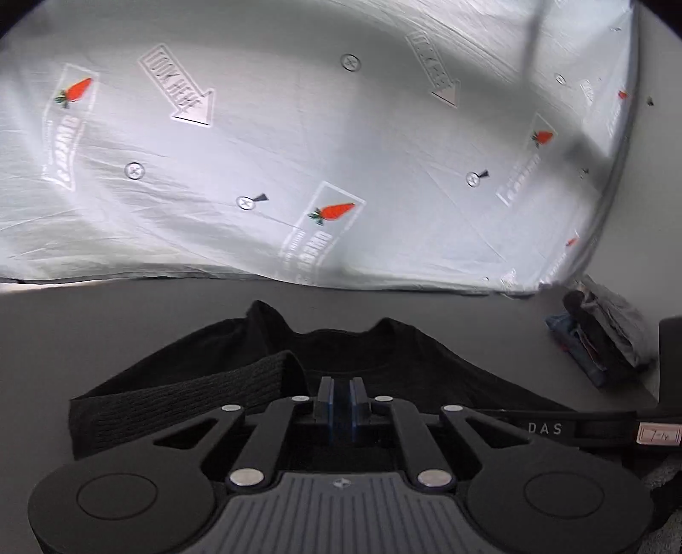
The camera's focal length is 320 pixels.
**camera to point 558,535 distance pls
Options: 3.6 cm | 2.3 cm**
3.6 cm

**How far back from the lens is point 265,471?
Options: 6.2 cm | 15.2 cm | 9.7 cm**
6.2 cm

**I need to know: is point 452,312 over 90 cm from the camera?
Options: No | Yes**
No

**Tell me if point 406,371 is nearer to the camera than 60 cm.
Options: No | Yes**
Yes

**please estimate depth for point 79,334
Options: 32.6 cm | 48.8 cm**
32.6 cm

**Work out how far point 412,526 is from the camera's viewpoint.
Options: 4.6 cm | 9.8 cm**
4.6 cm

